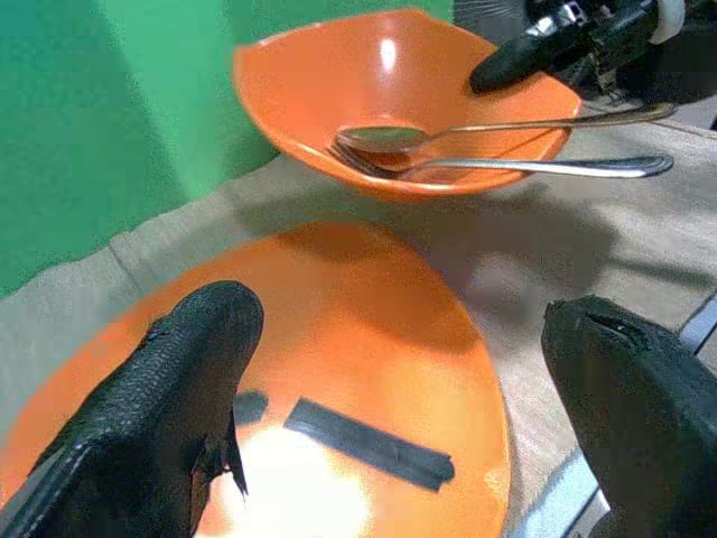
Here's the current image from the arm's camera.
Q: What is the direct line distance between point x=28, y=334 and point x=112, y=16? [centimetres]
A: 21 centimeters
Q: How far is point x=28, y=334 from me, looking through this camera? [centimetres]
A: 30 centimeters
Q: Let me know the depth of point x=314, y=105. [centimetres]
A: 32 centimeters
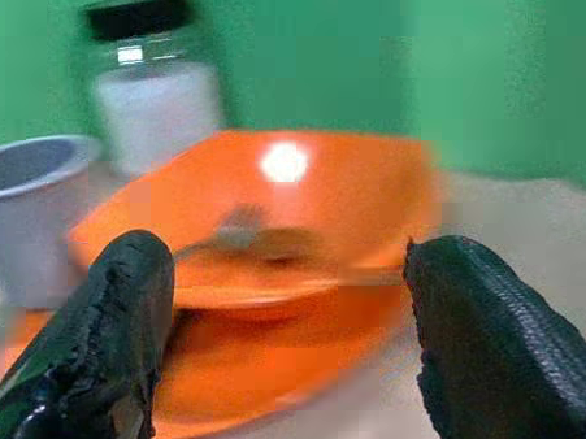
Q: What is the direct line distance between point x=413, y=40 and point x=541, y=234? [centimetres]
A: 16 centimeters
Q: How far is point x=257, y=352 from me, looking through this camera? [centimetres]
A: 27 centimeters
Q: Let me know the depth of point x=413, y=40. [centimetres]
A: 40 centimeters
